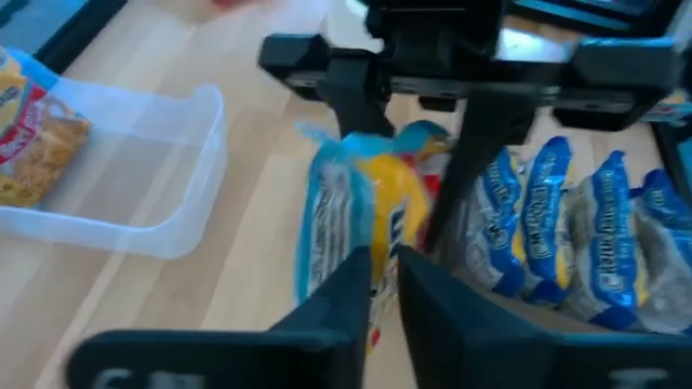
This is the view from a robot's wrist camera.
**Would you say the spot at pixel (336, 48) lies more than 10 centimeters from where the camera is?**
Yes

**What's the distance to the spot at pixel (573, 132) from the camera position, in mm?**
About 445 millimeters.

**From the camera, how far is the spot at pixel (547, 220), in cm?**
Around 25.3 centimeters.

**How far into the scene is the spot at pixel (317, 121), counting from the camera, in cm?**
Approximately 39.4 centimeters.

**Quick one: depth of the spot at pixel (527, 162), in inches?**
Maybe 11.8 inches.

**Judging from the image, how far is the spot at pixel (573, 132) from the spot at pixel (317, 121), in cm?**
It's about 32.7 centimeters.

